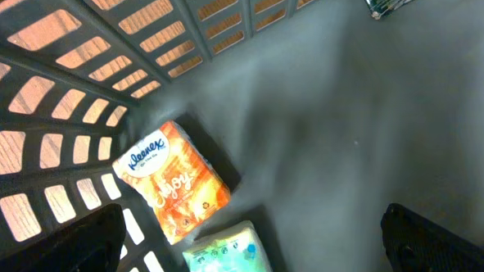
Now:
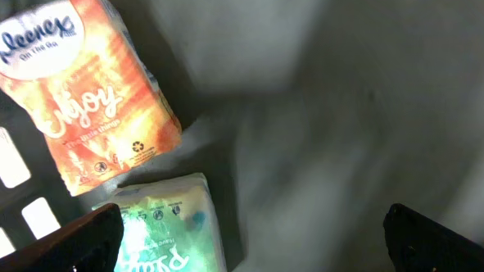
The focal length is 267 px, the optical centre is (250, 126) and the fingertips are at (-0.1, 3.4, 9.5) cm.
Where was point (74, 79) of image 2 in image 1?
[166, 171]
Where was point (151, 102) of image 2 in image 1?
[209, 176]
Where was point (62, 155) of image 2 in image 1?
[164, 217]
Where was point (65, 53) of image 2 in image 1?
[161, 158]
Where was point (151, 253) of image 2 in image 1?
out of view
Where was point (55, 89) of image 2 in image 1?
[157, 179]
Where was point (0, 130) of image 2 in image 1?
[127, 210]
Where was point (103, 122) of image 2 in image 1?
[184, 193]
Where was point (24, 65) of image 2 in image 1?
[142, 169]
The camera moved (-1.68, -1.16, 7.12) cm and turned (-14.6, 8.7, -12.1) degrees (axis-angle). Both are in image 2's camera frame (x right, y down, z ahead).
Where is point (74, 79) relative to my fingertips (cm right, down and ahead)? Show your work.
Same point in image 1: (166, 171)
Lens distortion: small
Corrected for the turn = (166, 171) rotated by (14.6, -8.7, 12.1) degrees = (118, 79)
Parallax in x = 118 - 74 = 44 px
Pixels from centre = 118 - 250 = -132 px
Depth = (focal length * move right - pixels from centre * move ahead) / parallax = (267 * (-1.68) - (-132) * 7.12) / 44 = (-448.56 - (-939.84)) / 44 = 491.28 / 44 = 11.2 cm
Right of the camera = (x - centre x) * depth / focal length = (74 - 250) * 11.2 / 267 = -7.4 cm
Down from the camera = (y - centre y) * depth / focal length = (79 - 126) * 11.2 / 267 = -2.0 cm
Offset = (right, down, depth) - fingertips = (-7.4, -2.0, 11.2) - (-0.1, 3.4, 9.5) = (-7.3, -5.4, 1.7) cm
Would the fingertips close on that exact spot? no
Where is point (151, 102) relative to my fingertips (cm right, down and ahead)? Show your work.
Same point in image 1: (209, 176)
Lens distortion: small, but the point shifts too little to triangulate reliably
Estimated depth ≈ 11.6 cm
Right of the camera = (x - centre x) * depth / focal length = (151 - 250) * 11.6 / 267 = -4.3 cm
Down from the camera = (y - centre y) * depth / focal length = (102 - 126) * 11.6 / 267 = -1.0 cm
Offset = (right, down, depth) - fingertips = (-4.3, -1.0, 11.6) - (-0.1, 3.4, 9.5) = (-4.2, -4.4, 2.1) cm
Would the fingertips close on that exact spot? no
